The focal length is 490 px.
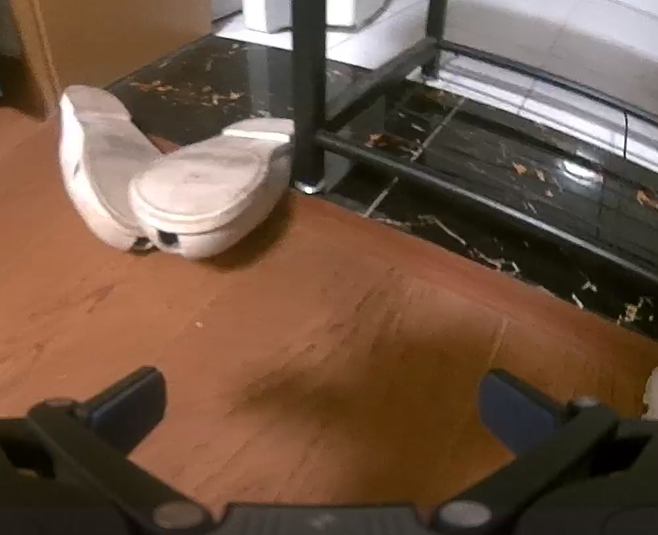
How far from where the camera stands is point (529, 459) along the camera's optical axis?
0.073 m

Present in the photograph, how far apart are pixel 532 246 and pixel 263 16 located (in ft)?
1.858

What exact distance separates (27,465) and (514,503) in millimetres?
90

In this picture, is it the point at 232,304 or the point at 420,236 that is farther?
the point at 420,236

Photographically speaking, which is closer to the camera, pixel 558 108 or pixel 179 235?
pixel 179 235

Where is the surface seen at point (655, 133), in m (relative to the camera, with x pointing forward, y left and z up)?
(0.547, -0.457, 0.184)

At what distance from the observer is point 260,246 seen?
0.378 m

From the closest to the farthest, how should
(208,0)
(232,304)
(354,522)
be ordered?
(354,522) < (232,304) < (208,0)

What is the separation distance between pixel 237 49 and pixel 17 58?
0.325m

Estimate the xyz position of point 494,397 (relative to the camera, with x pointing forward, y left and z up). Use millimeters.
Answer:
(129, -47, -37)

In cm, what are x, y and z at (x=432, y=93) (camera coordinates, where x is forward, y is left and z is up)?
(57.3, -13.0, 21.8)

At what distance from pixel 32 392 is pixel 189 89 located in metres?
0.432

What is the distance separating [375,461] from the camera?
10.39 inches

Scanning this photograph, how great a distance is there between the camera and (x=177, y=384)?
0.968 ft

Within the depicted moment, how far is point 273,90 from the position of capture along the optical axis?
1.866 ft

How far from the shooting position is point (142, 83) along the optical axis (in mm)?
596

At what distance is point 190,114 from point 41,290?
0.280 m

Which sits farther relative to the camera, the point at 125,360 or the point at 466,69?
the point at 466,69

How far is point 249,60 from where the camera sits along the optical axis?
25.15 inches

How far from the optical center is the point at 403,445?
0.271 m

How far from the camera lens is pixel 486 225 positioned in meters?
0.404

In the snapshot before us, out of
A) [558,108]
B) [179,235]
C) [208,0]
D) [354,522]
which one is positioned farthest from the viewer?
[208,0]

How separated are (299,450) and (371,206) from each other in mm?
226
